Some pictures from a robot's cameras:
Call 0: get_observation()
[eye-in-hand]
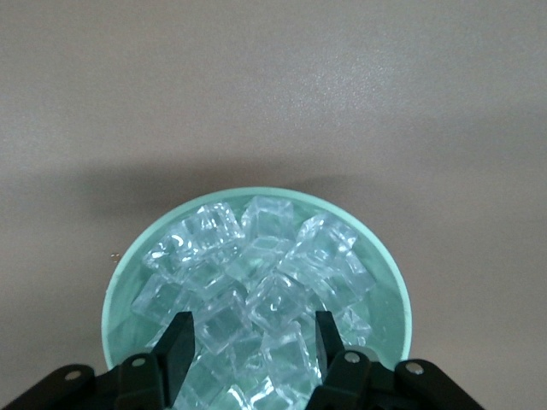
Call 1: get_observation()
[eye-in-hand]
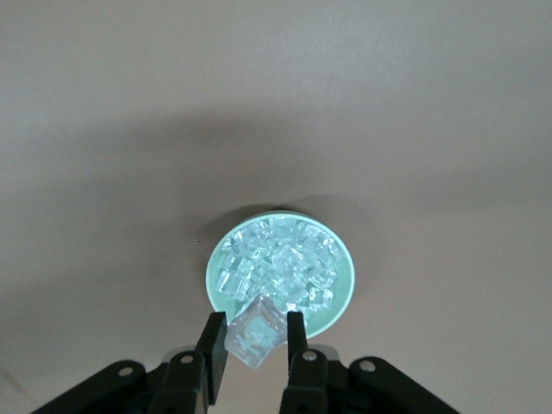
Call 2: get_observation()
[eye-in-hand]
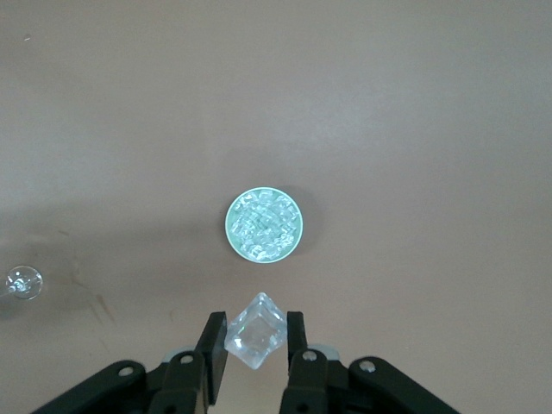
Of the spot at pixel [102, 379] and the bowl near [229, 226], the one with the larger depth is the bowl near [229, 226].
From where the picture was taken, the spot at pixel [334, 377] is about 11 cm away.
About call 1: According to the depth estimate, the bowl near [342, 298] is 31 cm from the camera.
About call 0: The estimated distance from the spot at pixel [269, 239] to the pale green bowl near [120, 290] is 7 cm.
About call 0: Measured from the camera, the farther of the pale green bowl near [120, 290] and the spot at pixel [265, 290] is the spot at pixel [265, 290].
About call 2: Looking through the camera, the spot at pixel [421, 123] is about 61 cm away.
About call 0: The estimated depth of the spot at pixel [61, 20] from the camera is 17 cm.
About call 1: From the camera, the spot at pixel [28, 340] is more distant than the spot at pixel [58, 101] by 9 cm.
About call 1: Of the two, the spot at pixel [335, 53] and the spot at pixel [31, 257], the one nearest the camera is the spot at pixel [335, 53].
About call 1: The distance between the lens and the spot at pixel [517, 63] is 29 cm.
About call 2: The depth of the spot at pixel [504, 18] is 58 cm.
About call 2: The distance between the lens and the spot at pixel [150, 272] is 65 cm.
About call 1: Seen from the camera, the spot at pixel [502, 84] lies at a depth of 30 cm.
